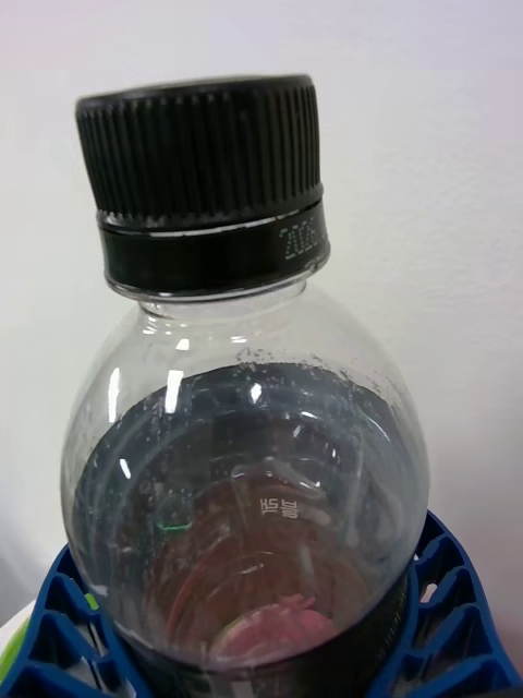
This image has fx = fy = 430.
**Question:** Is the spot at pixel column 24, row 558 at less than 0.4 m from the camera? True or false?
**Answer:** false

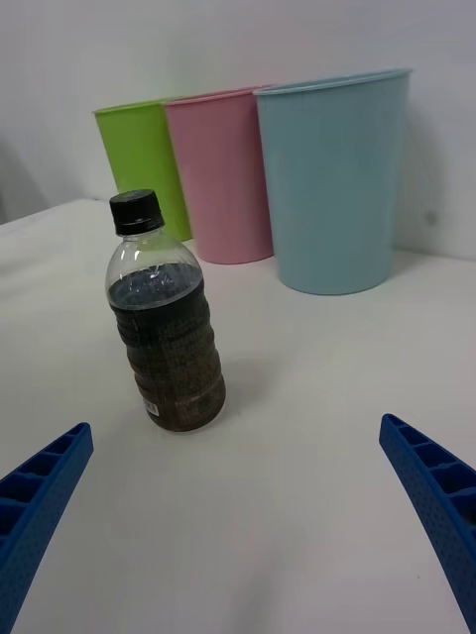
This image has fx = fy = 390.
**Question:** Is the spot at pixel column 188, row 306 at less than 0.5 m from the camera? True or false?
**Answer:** true

